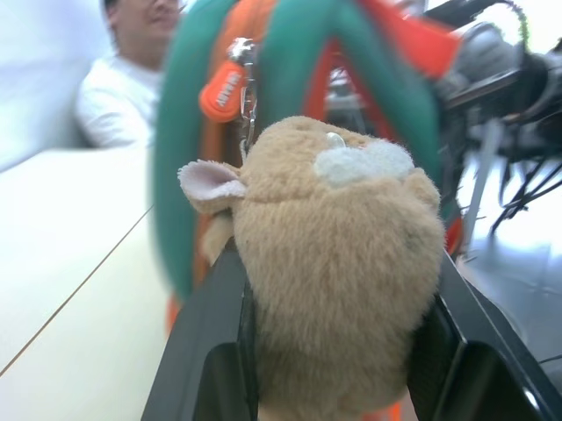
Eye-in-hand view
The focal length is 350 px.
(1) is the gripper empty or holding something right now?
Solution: it's holding something.
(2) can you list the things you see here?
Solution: a tan plush toy, two dark gripper fingers, a green and orange object with an orange tag on a chain, a white surface, a person in white, and some dark equipment with cables.
(3) i need the depth for the tan plush hamster at (337, 263)
Answer in cm.
Solution: 6.2 cm
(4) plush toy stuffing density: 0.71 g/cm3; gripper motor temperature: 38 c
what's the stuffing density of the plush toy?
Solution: the stuffing density is 0.71 g/cm3.
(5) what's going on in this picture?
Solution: a gripper is holding a tan plush animal in front of a green and orange object, with a blurry person in a white top and some cables in the background.
